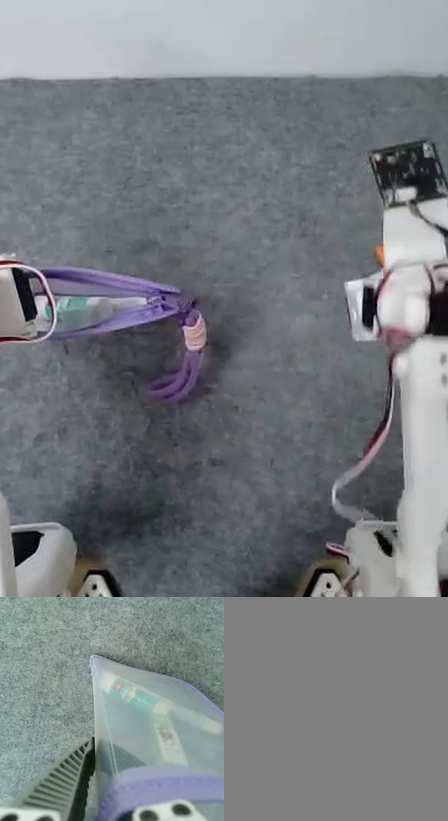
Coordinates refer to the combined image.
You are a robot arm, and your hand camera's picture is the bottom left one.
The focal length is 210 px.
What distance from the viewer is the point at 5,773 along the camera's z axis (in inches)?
10.03

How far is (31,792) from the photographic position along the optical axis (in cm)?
8.4

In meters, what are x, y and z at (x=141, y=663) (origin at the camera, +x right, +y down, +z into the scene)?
(0.038, -0.059, 0.272)

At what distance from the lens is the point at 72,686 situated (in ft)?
0.860

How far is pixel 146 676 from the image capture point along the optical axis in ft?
0.872

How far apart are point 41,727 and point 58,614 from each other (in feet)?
0.459

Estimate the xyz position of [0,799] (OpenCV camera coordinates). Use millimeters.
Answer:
(-134, 109, 254)

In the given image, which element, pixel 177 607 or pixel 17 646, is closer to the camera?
pixel 17 646

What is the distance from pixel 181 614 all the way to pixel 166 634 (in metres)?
0.033

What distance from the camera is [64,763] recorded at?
10.4 centimetres

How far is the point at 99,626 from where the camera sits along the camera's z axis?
0.872ft

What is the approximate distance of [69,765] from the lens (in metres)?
0.103

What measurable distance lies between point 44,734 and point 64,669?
0.272ft

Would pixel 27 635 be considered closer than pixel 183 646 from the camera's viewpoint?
Yes

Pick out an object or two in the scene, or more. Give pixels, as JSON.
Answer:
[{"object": "translucent pouch", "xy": [170, 714]}, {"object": "green-and-white stick", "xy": [134, 696]}]

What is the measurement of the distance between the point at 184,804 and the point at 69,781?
0.049m

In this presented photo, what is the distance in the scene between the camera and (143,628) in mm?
272
